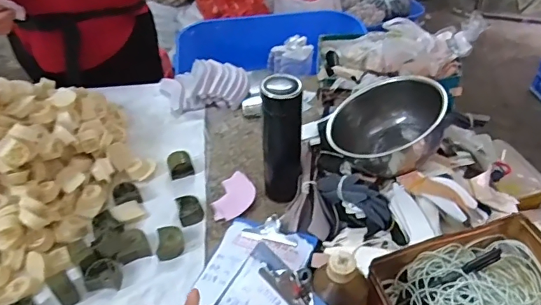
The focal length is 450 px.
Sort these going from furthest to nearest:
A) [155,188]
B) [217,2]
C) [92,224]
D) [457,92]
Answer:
1. [217,2]
2. [457,92]
3. [155,188]
4. [92,224]

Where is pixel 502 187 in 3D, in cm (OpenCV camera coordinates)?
(63.3, 9.4, 118.7)

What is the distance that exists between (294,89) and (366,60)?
30.6 centimetres

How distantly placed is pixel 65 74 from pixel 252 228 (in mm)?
611

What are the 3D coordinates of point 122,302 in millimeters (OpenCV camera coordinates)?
(-211, 213, 638)

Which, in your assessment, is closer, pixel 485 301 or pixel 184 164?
pixel 485 301

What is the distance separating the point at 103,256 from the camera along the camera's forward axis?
0.678 meters

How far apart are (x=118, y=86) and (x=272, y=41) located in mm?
609

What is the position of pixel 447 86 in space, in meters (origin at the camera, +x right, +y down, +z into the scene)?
(0.371, -0.138, 0.922)

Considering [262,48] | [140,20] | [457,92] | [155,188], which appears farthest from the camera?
[262,48]

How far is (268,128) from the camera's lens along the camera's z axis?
0.699m

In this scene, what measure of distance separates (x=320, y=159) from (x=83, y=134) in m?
0.408

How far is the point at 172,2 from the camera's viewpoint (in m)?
2.294

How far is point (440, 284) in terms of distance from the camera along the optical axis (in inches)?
20.62

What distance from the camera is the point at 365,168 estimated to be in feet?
2.258

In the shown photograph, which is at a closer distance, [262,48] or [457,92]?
[457,92]

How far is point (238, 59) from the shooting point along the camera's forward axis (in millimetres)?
1500

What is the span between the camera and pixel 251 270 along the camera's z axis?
537 millimetres

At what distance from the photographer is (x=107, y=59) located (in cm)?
105.8

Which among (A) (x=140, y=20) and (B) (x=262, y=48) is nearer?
(A) (x=140, y=20)

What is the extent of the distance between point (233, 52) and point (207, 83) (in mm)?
551

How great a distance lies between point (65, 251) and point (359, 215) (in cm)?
46.7

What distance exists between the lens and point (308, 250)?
666 millimetres
